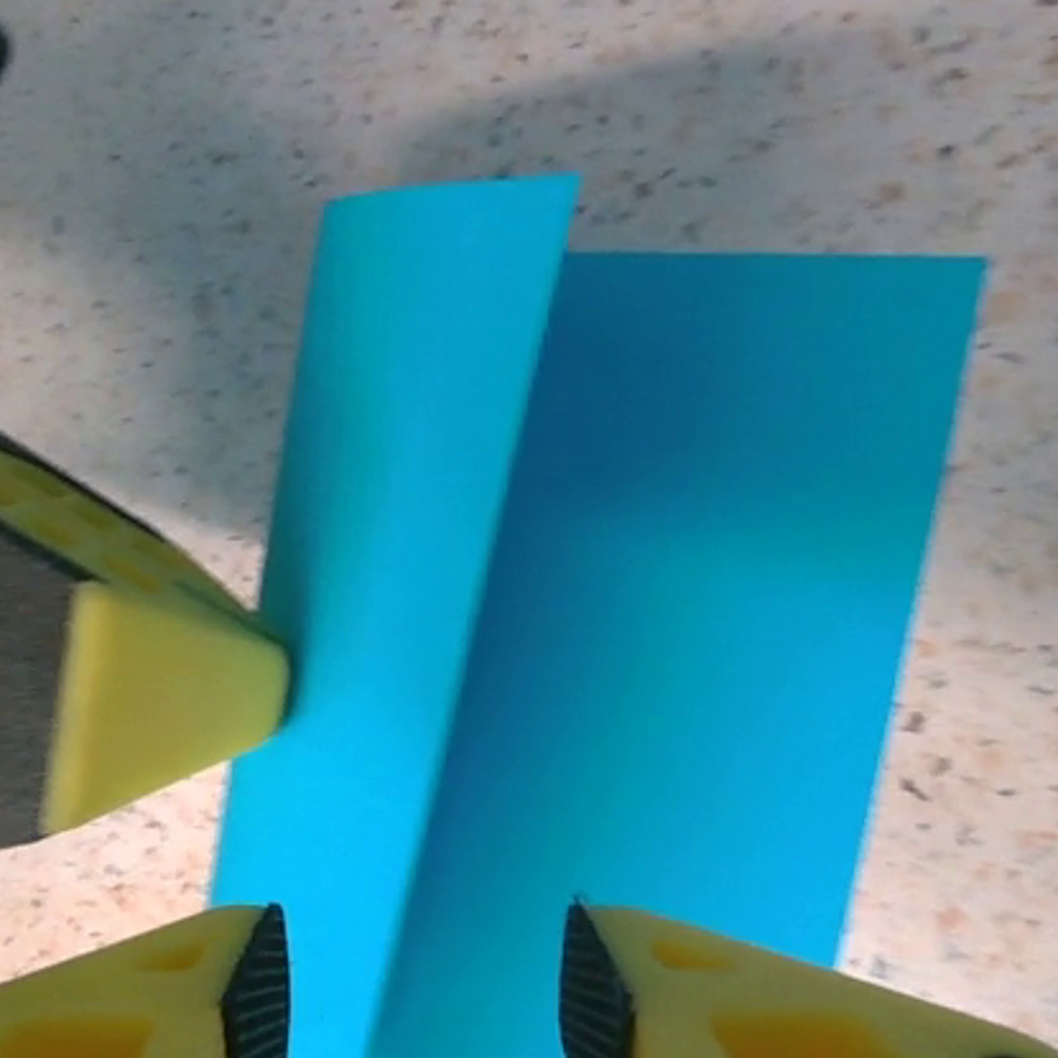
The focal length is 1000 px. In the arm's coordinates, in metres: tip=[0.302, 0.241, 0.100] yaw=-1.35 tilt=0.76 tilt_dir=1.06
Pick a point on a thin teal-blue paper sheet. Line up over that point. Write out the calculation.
Thin teal-blue paper sheet: pixel (600, 534)
Going straight down, the gripper lands at: (737, 794)
Offset right in the picture ≈ -0.024 m
Offset up in the picture ≈ 0.045 m
Picture right, in the arm's axes = (cos(yaw), sin(yaw)) = (cos(-1.35), sin(-1.35)) = (0.219, -0.976)
Picture up, in the arm's axes = (-sin(yaw), cos(yaw)) = (0.976, 0.219)
Move = offset right × picture right + offset up × picture up = -0.024 × (0.219, -0.976) + 0.045 × (0.976, 0.219) = (0.039, 0.033) m
Goal = tip + move = (0.302, 0.241) + (0.039, 0.033) = (0.341, 0.274) m
Distance to move = √(0.039² + 0.033²) = 0.051 m
Lined up to begin with (within 0.02 m)? 0.051 ≥ 0.02, so no
